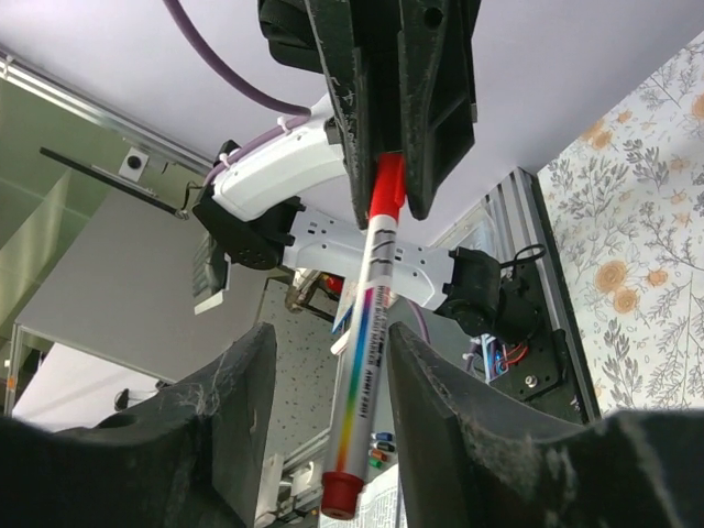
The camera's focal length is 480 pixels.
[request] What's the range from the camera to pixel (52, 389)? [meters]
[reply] 2.402 m.
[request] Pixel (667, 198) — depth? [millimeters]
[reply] Estimated at 535 mm.
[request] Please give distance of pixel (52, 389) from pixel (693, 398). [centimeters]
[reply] Roughly 277.7 cm.
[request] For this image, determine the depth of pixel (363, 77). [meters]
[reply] The depth is 0.197 m.
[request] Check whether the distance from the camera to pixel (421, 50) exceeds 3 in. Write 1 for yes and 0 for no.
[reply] 1
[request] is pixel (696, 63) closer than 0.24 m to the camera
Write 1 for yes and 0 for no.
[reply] 0
